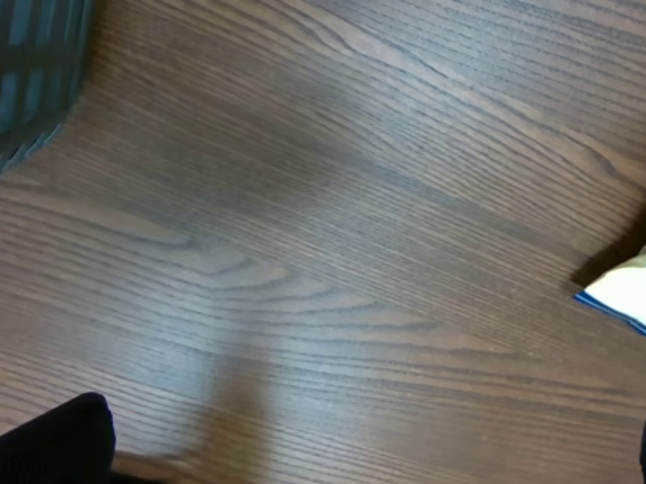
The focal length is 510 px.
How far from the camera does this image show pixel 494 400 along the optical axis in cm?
39.5

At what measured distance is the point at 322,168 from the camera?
33.0 centimetres

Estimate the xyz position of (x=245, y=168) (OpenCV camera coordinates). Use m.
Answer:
(-0.048, -0.047, 0.328)

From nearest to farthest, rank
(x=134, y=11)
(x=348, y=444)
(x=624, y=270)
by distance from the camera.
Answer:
(x=134, y=11) → (x=624, y=270) → (x=348, y=444)

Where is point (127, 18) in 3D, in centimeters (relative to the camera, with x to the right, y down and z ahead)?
(-10.9, -12.7, 29.8)

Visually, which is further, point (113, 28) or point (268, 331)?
point (268, 331)

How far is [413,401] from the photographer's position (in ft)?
1.286

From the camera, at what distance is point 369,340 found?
372 mm

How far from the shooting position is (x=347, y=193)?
335mm

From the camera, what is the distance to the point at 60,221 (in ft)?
1.101

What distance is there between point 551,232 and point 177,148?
0.847 ft

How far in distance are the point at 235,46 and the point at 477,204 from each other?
0.184m

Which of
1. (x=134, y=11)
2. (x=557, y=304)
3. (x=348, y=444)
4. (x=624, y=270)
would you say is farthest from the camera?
(x=348, y=444)

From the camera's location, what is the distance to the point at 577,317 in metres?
0.374

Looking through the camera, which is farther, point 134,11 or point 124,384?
point 124,384

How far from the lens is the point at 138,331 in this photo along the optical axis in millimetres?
362

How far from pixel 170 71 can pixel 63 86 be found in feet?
0.201

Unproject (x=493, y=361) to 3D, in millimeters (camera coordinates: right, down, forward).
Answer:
(132, 92, 383)

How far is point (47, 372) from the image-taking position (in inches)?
14.58

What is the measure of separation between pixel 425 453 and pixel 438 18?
0.328 metres

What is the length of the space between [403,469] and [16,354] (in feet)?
0.985

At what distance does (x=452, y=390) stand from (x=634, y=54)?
27.2 centimetres

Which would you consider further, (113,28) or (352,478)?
(352,478)
